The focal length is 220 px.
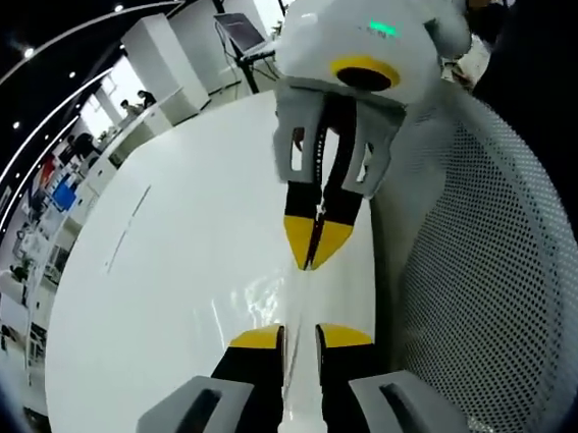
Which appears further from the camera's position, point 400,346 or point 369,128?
point 400,346

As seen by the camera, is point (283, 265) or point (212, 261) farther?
point (212, 261)

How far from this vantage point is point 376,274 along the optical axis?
205 millimetres

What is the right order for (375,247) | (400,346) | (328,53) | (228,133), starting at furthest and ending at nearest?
1. (228,133)
2. (375,247)
3. (400,346)
4. (328,53)

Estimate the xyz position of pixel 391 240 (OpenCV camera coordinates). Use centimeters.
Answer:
(11.0, 2.5, 21.1)

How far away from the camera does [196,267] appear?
27.9 centimetres

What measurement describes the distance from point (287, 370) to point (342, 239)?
13.3 centimetres

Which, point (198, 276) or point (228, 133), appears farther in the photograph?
point (228, 133)

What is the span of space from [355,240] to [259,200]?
0.156 meters

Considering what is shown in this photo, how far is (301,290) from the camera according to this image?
21.4cm

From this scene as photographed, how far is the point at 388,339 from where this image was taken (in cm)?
15.8

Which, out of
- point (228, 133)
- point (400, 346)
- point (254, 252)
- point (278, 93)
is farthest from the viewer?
point (228, 133)

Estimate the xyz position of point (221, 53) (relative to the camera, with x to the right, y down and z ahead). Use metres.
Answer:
(-1.518, -3.643, 3.622)

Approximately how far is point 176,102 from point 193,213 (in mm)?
4484

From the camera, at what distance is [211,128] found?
613mm

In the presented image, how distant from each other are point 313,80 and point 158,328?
0.330 m

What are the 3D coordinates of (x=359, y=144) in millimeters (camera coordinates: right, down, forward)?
(45, -47, 128)

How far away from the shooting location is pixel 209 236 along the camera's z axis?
12.13 inches

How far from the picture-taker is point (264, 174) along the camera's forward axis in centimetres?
35.7

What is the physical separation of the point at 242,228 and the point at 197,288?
0.341ft

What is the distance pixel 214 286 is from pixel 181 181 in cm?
30.5

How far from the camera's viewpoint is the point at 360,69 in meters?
0.069

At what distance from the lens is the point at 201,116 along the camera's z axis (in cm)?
77.8
